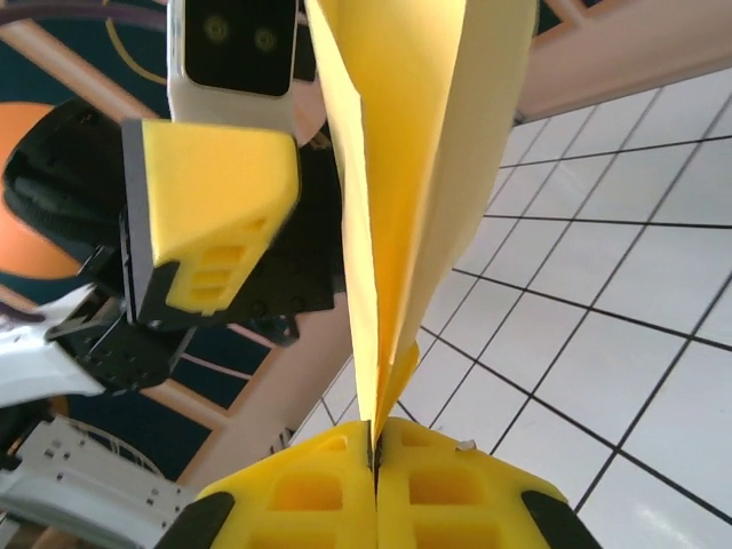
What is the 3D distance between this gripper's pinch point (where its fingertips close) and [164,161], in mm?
79

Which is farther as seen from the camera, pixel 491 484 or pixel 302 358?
pixel 302 358

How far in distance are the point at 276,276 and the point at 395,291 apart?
10.4 cm

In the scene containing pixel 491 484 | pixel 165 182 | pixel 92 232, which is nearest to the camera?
pixel 491 484

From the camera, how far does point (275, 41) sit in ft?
0.560

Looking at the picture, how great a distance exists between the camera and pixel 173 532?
0.056 meters

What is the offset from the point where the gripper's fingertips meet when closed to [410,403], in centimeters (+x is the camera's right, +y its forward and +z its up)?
(5.4, 47.9, -12.3)

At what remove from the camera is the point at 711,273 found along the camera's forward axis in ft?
1.143

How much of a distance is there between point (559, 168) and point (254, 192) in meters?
0.604

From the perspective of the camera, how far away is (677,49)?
1.716ft

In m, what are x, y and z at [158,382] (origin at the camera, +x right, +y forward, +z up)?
(-0.128, 0.278, -0.064)

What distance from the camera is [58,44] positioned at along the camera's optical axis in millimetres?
645

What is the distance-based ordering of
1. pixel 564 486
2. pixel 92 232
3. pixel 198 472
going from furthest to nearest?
1. pixel 198 472
2. pixel 564 486
3. pixel 92 232

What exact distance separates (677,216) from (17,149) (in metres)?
0.485

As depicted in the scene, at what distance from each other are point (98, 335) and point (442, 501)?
9.78 inches

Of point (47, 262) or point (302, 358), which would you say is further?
point (302, 358)

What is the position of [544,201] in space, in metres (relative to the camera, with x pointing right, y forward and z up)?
(0.236, 0.593, 0.102)

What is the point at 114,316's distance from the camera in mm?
255

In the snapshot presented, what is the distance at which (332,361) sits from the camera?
82.2 centimetres

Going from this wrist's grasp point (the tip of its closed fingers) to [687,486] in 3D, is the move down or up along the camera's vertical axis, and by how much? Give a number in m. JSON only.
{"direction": "down", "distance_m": 0.095}

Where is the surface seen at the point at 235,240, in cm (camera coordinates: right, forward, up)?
(-3.1, 10.8, 0.9)

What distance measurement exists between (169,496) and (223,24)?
47.6 centimetres

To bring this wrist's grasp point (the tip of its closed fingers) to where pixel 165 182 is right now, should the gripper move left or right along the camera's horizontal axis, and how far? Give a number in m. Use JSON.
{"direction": "left", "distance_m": 0.048}

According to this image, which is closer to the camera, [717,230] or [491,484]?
[491,484]

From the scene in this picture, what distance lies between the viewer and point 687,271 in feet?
1.201

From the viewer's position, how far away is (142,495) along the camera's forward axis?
45.1cm

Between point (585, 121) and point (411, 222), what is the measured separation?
2.176ft
